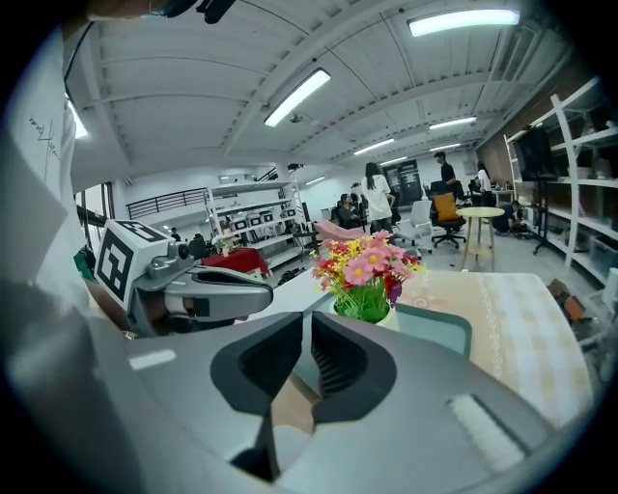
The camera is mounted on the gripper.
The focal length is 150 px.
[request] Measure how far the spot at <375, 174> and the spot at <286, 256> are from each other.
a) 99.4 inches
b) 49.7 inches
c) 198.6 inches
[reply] a) 99.4 inches
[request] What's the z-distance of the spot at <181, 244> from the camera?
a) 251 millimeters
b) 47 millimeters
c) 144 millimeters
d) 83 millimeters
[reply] c) 144 millimeters
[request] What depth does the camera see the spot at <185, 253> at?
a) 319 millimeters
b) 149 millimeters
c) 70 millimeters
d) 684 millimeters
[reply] b) 149 millimeters
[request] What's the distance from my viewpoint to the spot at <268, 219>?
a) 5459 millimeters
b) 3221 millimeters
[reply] b) 3221 millimeters
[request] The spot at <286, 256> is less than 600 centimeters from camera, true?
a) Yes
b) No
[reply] a) Yes
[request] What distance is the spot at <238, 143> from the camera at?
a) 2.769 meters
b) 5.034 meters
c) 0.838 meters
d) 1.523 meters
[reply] a) 2.769 meters
